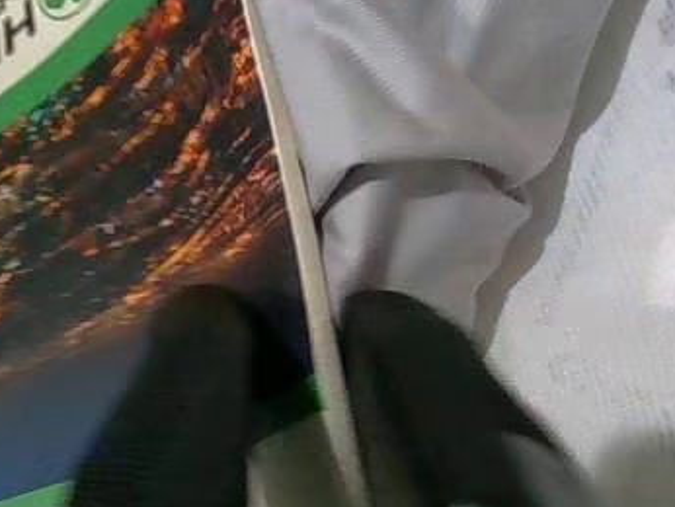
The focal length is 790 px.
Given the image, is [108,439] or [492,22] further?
[492,22]

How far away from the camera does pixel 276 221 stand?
0.11 metres

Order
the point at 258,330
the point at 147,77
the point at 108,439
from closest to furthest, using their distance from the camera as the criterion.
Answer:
1. the point at 108,439
2. the point at 258,330
3. the point at 147,77

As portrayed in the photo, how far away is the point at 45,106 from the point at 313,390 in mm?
87

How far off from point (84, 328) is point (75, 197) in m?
0.03

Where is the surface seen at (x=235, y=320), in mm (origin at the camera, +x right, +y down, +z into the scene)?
(-13, 8, 96)

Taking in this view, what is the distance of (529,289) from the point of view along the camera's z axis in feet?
0.46

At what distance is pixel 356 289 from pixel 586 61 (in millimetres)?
57

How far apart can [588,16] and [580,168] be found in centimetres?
2.7

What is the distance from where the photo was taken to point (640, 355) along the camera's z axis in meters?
0.14

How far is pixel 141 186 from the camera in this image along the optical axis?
129mm

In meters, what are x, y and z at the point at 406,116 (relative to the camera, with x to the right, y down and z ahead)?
(0.009, -0.018, 0.106)

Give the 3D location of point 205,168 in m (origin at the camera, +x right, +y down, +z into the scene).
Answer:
(-0.021, -0.013, 0.121)

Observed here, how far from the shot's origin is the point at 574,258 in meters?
0.14

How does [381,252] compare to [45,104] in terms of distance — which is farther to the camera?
[45,104]

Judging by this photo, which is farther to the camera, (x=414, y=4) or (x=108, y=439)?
(x=414, y=4)

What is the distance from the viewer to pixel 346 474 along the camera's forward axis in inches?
3.81

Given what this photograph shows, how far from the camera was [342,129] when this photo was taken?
0.10 m

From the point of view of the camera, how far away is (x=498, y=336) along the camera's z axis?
0.463 ft

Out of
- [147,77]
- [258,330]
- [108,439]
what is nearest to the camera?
[108,439]

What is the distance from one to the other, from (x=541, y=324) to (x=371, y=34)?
0.203 ft

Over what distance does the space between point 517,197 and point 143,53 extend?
0.224 ft

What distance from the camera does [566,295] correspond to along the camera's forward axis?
0.458 ft
